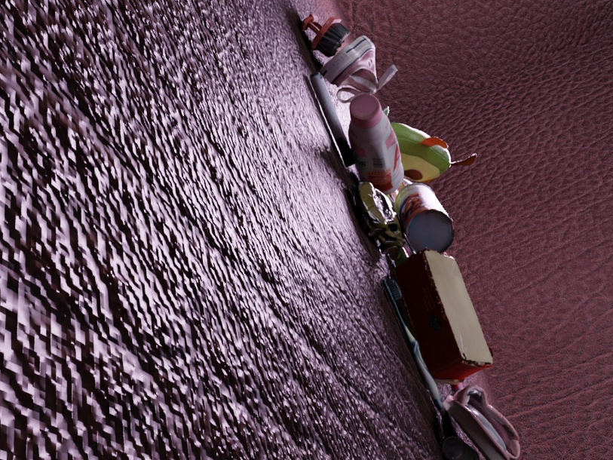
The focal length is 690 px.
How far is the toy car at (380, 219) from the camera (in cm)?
90.6
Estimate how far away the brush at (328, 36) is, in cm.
110.7
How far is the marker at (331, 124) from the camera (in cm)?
92.0
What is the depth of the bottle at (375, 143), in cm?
94.6
